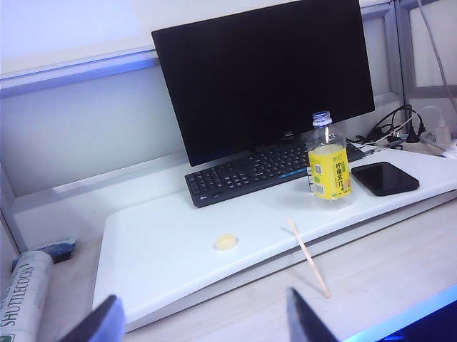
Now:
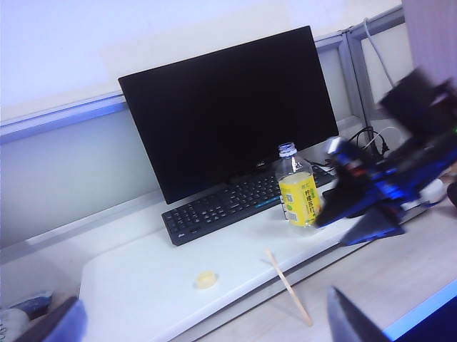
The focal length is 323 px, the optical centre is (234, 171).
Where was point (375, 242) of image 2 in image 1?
[403, 223]
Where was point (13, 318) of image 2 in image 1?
[39, 259]
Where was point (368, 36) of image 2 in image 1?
[419, 6]
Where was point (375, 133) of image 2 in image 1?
[413, 112]
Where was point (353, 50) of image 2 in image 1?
[400, 20]
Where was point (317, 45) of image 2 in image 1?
[362, 12]
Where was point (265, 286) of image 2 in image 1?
[285, 254]
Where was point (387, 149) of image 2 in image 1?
[424, 130]
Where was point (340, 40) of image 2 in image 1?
[387, 9]
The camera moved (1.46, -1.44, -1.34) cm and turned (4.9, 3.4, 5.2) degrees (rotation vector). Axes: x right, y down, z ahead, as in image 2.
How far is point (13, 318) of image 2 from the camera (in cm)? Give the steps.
In image 1: (39, 259)
Lens distortion: small
Without the rotation = (39, 259) rotated by (-4.9, -3.4, -5.2) degrees = (16, 313)
Shift in y = 313 − 318 = -5 px, too small to triangulate
Depth by eye ≈ 62.4 cm
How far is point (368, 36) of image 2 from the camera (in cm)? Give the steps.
In image 1: (419, 6)
Lens distortion: small
Without the rotation = (419, 6) rotated by (-4.9, -3.4, -5.2) degrees = (374, 30)
Shift in x = 374 − 368 = 6 px, too small to triangulate
Depth by eye ≈ 99.3 cm
